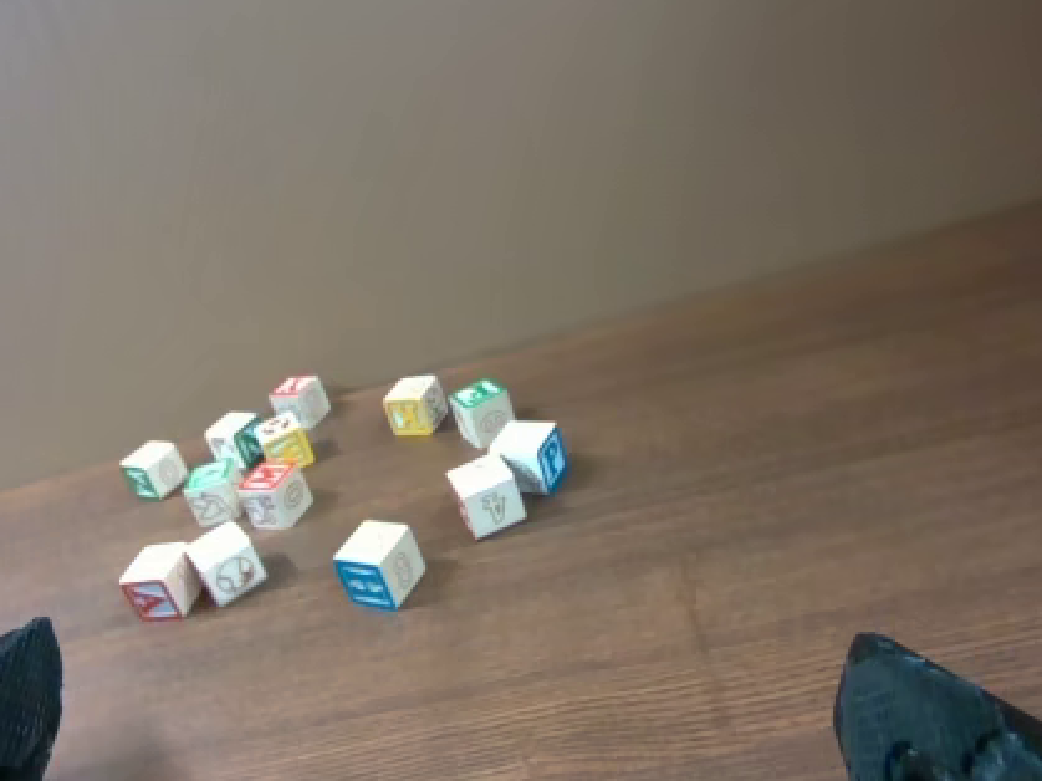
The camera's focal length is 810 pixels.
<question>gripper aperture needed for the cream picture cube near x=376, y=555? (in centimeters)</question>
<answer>3.7</answer>
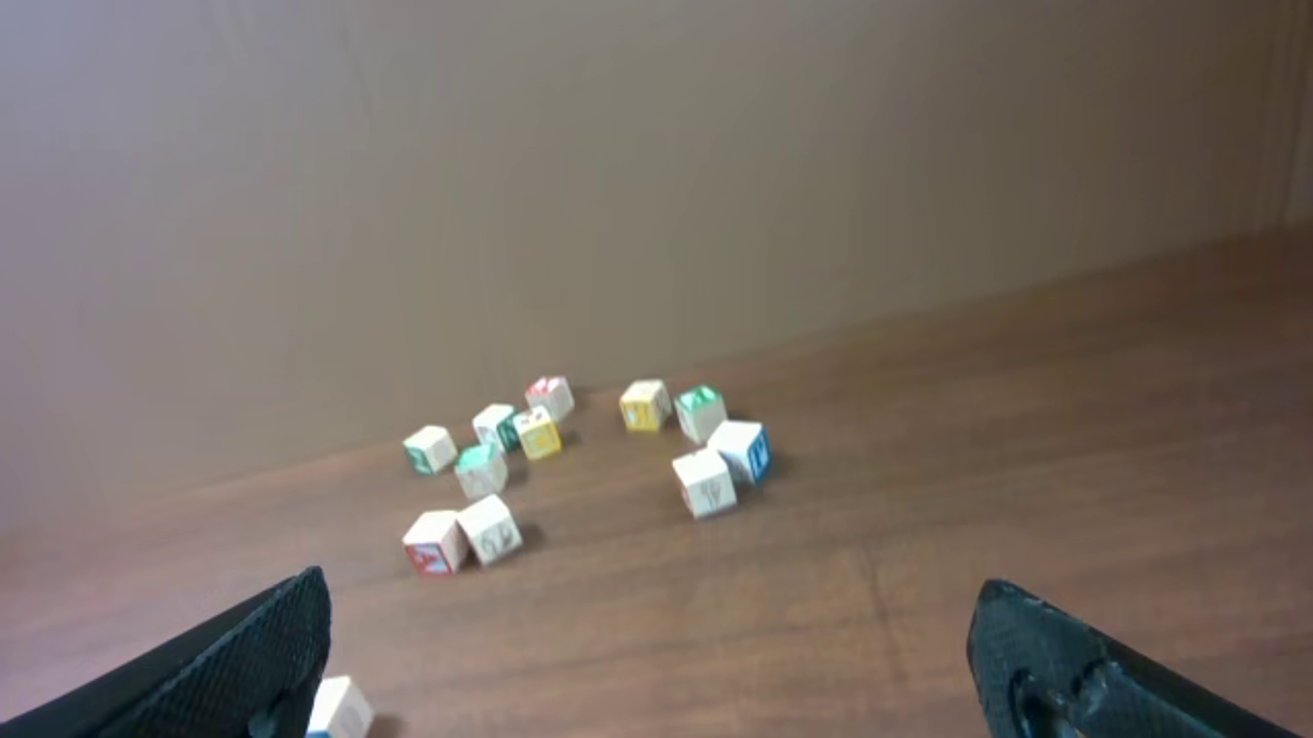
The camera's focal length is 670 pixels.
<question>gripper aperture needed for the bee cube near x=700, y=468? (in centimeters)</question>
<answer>3.3</answer>
